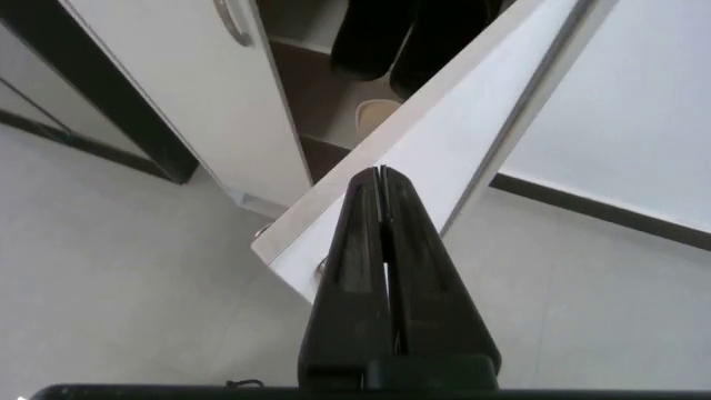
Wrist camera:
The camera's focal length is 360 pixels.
- Roughly how much farther back than point (352, 123) is point (242, 188), in inches? A rough figure will do. Format: JSON
- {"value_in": 10}
- Estimate how far from the lens point (189, 91) is. Give it in inches. A rough figure will do. Format: JSON
- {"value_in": 23}
- What's the camera depth reading for point (94, 378), in inches? A rough figure will do. Format: JSON
- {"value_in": 35}
- Please estimate how far point (94, 378) lies from point (694, 381). Give it in inches. A rough figure will do. Format: JSON
- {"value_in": 53}
- How far do you reckon point (352, 123) is from point (592, 79), in inches? A rough figure will do. Format: JSON
- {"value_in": 15}
